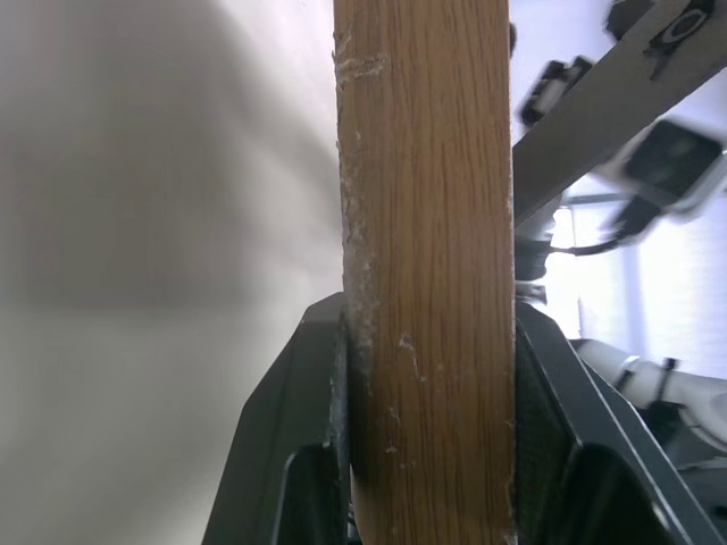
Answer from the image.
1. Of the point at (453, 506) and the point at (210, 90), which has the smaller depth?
The point at (453, 506)
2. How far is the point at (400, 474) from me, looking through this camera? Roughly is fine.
3 inches
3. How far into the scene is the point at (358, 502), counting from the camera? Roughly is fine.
3 inches
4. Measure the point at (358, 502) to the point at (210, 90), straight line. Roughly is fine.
6 inches
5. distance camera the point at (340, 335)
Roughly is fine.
3 inches
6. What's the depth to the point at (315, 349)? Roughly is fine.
3 inches
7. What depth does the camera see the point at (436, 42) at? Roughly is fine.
3 inches
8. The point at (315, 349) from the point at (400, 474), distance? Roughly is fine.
1 inch
